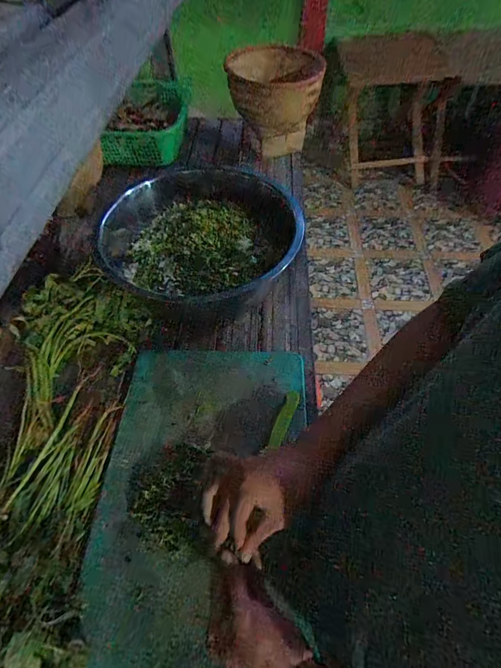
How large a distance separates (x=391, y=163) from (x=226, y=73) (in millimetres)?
1910

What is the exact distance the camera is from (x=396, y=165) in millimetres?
2357

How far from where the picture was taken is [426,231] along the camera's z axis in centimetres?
213.7

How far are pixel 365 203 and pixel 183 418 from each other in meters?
2.252

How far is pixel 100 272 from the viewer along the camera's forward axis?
2.221 ft

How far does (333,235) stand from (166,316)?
1.703m

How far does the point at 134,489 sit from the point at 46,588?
0.136m

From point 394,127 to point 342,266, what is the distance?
0.882 m

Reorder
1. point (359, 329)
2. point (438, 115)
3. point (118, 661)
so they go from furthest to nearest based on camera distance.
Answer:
1. point (438, 115)
2. point (359, 329)
3. point (118, 661)

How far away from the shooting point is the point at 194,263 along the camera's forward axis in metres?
0.654

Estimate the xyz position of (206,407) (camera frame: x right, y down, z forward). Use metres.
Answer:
(-0.073, 0.121, 0.571)

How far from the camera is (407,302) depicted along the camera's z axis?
72.18 inches

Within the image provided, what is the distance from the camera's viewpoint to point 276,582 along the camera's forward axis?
15.00 inches

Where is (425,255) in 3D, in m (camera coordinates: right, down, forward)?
(1.039, -0.470, 2.038)

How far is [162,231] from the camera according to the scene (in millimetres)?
715

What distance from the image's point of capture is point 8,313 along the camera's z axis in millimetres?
631

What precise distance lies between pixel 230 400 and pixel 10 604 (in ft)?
1.173

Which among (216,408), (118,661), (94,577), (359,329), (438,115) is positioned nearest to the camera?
(118,661)

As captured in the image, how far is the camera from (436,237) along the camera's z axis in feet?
6.891

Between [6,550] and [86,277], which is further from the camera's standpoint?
[86,277]

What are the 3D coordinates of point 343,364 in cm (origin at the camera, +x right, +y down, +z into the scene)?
(44.0, 14.3, 163.7)

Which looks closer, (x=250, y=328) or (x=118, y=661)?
(x=118, y=661)

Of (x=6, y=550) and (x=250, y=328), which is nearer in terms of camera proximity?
(x=6, y=550)
